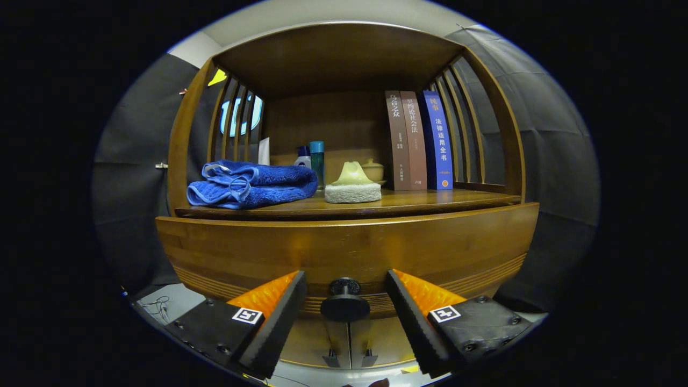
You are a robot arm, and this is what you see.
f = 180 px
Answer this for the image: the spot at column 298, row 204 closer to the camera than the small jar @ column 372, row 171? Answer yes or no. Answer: Yes
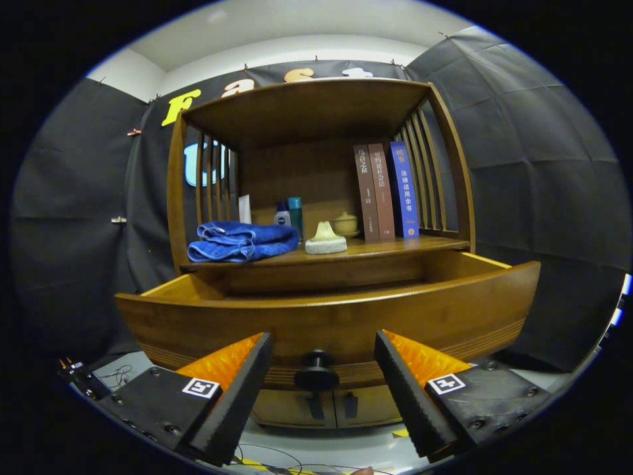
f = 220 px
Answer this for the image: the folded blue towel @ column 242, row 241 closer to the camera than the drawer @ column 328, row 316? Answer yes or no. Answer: No
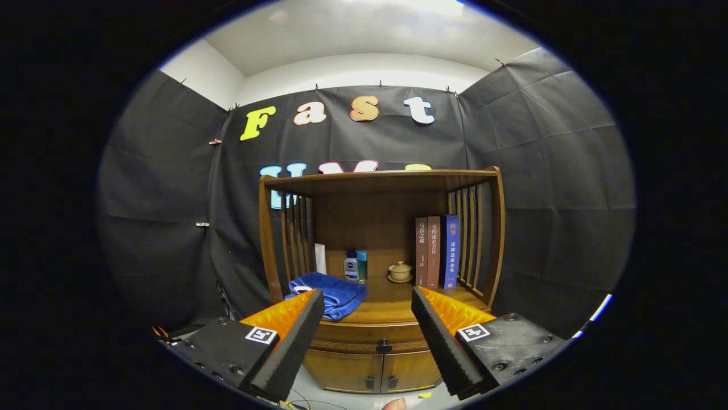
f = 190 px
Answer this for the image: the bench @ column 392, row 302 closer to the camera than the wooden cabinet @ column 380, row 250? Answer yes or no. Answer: Yes
